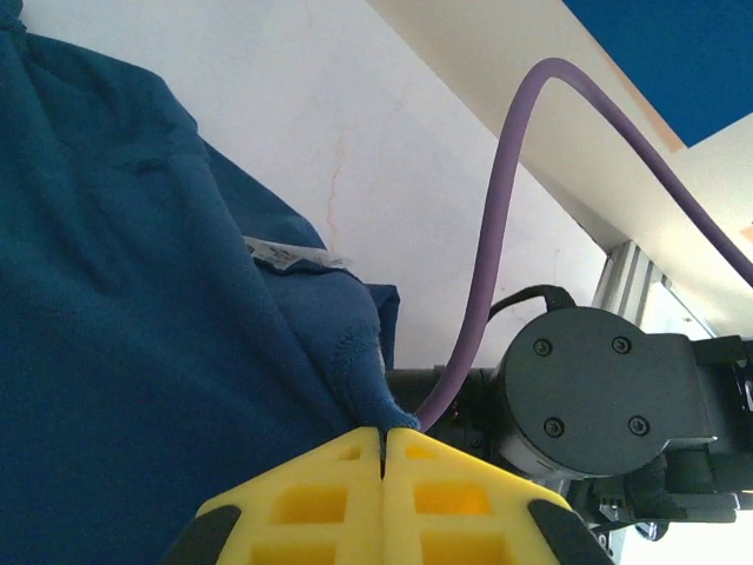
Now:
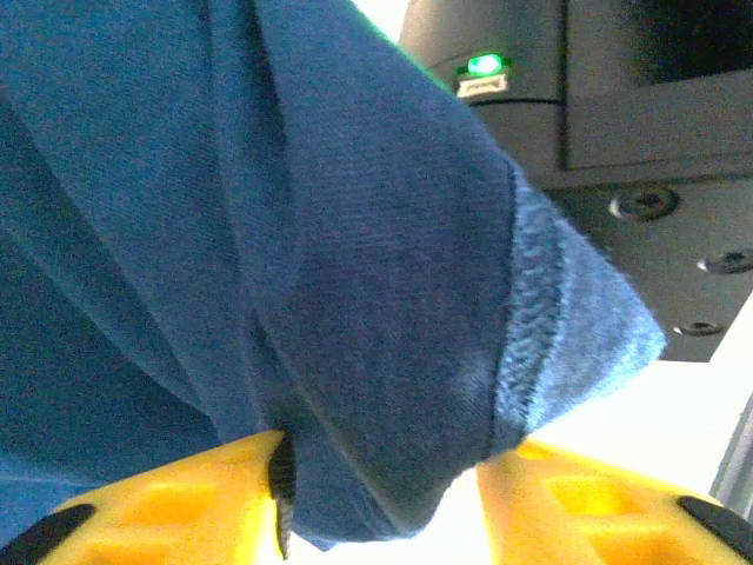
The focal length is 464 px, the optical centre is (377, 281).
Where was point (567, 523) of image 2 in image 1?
on the gripper
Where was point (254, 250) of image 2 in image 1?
moved
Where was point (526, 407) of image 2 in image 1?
moved
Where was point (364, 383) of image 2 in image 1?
moved
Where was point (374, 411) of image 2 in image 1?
moved
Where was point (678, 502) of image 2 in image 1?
on the gripper
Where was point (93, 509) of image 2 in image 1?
on the gripper
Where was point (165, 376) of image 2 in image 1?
on the gripper
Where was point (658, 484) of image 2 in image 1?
on the gripper
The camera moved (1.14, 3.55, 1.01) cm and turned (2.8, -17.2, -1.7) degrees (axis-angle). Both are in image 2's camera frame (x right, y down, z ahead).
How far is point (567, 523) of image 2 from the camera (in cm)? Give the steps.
Match in image 1: it moves with the camera, so can't triangulate
Estimated depth ~ 5.8 cm
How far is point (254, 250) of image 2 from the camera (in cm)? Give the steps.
Match in image 1: it moved, so can't triangulate
Estimated depth ~ 7.1 cm
